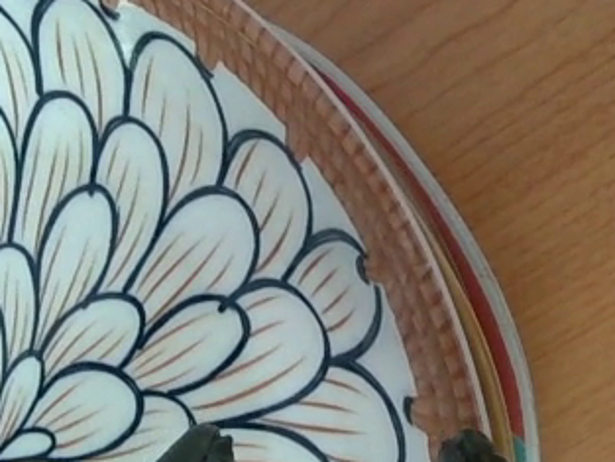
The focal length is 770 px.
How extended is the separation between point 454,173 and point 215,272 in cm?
6.3

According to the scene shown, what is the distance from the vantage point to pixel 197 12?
0.115m

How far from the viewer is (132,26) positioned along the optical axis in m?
0.128

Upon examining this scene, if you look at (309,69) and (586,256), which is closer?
(309,69)

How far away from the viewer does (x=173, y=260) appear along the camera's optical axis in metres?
0.144

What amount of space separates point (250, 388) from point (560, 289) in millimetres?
71

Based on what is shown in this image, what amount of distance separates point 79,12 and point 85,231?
0.043 metres

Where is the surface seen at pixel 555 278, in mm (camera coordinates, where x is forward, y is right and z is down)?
(165, 53, 10)

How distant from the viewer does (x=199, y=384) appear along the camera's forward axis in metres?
0.142

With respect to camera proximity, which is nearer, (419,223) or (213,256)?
(419,223)

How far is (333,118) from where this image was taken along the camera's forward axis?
0.105 metres

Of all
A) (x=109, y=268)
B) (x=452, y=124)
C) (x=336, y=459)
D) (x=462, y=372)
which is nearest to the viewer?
(x=462, y=372)

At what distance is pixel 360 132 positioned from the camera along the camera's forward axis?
10.4cm

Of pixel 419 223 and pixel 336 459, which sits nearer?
pixel 419 223

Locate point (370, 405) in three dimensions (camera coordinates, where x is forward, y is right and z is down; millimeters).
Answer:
(119, 10, 27)

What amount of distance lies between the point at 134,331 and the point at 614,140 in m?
0.106

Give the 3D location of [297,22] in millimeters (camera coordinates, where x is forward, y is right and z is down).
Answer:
(186, -2, -51)

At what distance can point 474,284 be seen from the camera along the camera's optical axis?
0.141 m

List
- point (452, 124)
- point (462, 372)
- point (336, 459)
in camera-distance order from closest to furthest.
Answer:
point (462, 372) → point (336, 459) → point (452, 124)

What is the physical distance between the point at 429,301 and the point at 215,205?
0.169ft

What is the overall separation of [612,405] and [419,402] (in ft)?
0.241

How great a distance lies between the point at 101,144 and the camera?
0.148 m

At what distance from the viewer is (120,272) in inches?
5.86
